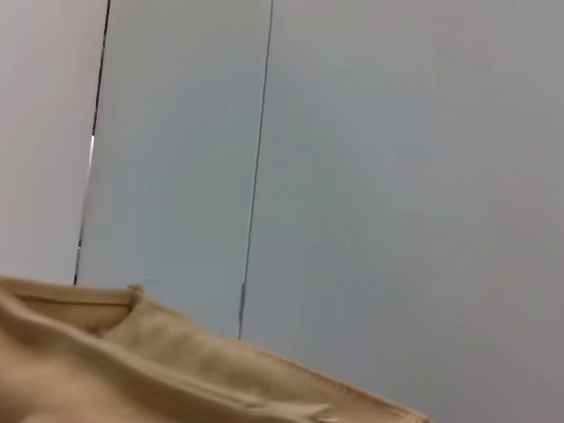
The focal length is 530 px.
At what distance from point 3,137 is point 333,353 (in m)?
0.621

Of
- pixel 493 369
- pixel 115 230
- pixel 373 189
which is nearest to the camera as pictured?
pixel 493 369

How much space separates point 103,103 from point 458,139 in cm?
66.5

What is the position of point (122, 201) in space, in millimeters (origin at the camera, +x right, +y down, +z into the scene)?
(-265, -19, 860)

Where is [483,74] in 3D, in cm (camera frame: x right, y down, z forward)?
(17.1, -12.2, 47.2)

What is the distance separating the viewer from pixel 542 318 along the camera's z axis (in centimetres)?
42.1

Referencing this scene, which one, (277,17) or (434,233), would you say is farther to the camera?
(277,17)

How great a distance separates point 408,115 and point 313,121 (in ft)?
0.400

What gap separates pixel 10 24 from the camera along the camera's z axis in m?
0.833

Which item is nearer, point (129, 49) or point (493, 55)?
point (493, 55)

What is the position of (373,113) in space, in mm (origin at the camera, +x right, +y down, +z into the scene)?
(87, -102, 547)

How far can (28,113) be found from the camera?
2.815 ft

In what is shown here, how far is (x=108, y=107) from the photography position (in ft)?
3.018

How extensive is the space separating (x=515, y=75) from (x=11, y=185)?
74.0 centimetres

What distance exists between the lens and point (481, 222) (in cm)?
46.0

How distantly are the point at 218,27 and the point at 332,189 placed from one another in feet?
1.057

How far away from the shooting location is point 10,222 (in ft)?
2.769

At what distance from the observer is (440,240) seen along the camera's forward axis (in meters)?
0.483

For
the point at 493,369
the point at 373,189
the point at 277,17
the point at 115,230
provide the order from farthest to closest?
the point at 115,230
the point at 277,17
the point at 373,189
the point at 493,369

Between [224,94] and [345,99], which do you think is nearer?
[345,99]

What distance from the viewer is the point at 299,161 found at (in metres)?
0.611

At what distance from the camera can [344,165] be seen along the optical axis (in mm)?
565

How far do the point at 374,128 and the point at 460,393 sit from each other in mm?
261
